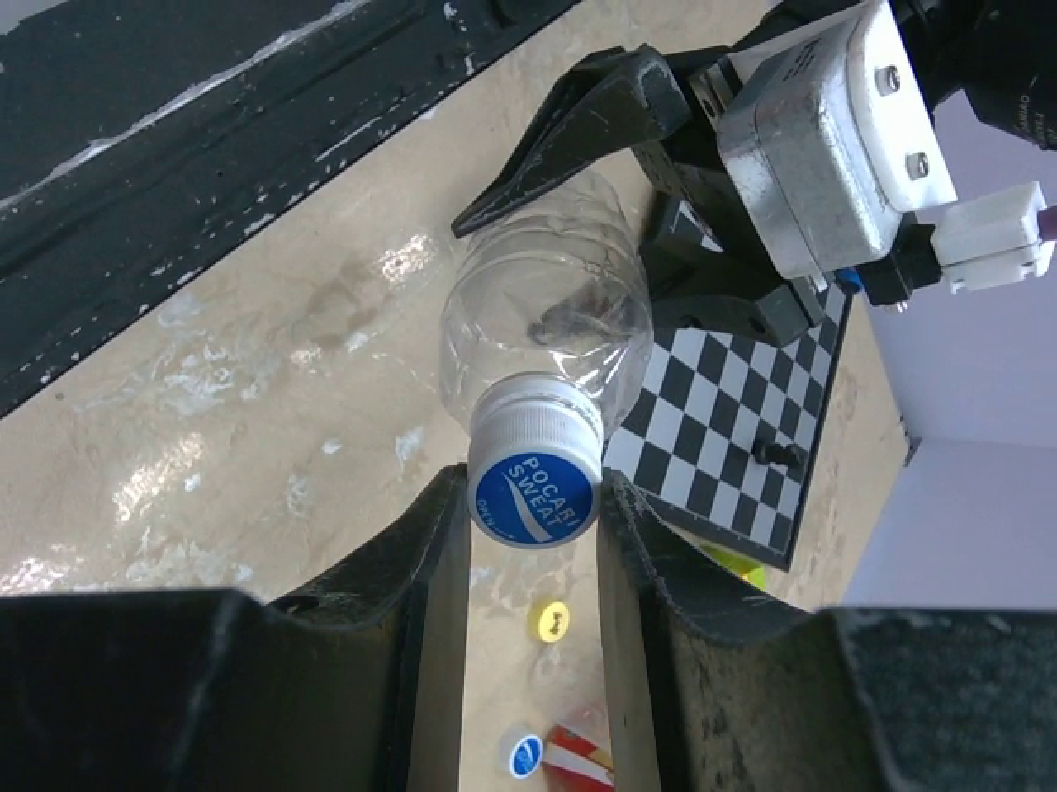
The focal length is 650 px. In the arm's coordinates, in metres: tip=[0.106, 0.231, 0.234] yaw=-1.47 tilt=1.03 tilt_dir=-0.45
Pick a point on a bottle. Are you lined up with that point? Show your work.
Bottle: pixel (545, 320)
Where the gripper would land if it went straight down: (535, 483)
Offset right in the picture: about 0.018 m
Offset up in the picture: about 0.039 m
Picture right, in the arm's axes = (cos(yaw), sin(yaw)) = (cos(-1.47), sin(-1.47)) = (0.101, -0.995)
Picture up, in the arm's axes = (-sin(yaw), cos(yaw)) = (0.995, 0.101)
Move = offset right * picture right + offset up * picture up = 0.018 * (0.101, -0.995) + 0.039 * (0.995, 0.101) = (0.041, -0.014) m
New position = tip + move = (0.106, 0.231) + (0.041, -0.014) = (0.147, 0.217) m
Length of the move = sqrt(0.041^2 + (-0.014)^2) = 0.043 m
Lined up (within 0.02 m)? 0.043 >= 0.02, so no
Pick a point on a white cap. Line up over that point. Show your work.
White cap: pixel (537, 433)
Where the gripper would land if it went straight down: (535, 483)
Offset right in the picture: about -0.010 m
Offset up in the picture: about 0.013 m
Picture right, in the arm's axes = (cos(yaw), sin(yaw)) = (cos(-1.47), sin(-1.47)) = (0.101, -0.995)
Picture up, in the arm's axes = (-sin(yaw), cos(yaw)) = (0.995, 0.101)
Move = offset right * picture right + offset up * picture up = -0.010 * (0.101, -0.995) + 0.013 * (0.995, 0.101) = (0.012, 0.011) m
New position = tip + move = (0.106, 0.231) + (0.012, 0.011) = (0.118, 0.242) m
Length of the move = sqrt(0.012^2 + 0.011^2) = 0.016 m
Lined up to begin with (within 0.02 m)? 0.016 < 0.02, so yes
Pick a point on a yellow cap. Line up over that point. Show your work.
Yellow cap: pixel (552, 614)
Where the gripper would land if it went straight down: (535, 483)
Offset right in the picture: about 0.199 m
Offset up in the picture: about -0.146 m
Picture right, in the arm's axes = (cos(yaw), sin(yaw)) = (cos(-1.47), sin(-1.47)) = (0.101, -0.995)
Picture up, in the arm's axes = (-sin(yaw), cos(yaw)) = (0.995, 0.101)
Move = offset right * picture right + offset up * picture up = 0.199 * (0.101, -0.995) + (-0.146) * (0.995, 0.101) = (-0.125, -0.213) m
New position = tip + move = (0.106, 0.231) + (-0.125, -0.213) = (-0.019, 0.018) m
Length of the move = sqrt((-0.125)^2 + (-0.213)^2) = 0.247 m
Lined up to begin with (within 0.02 m)? 0.247 >= 0.02, so no
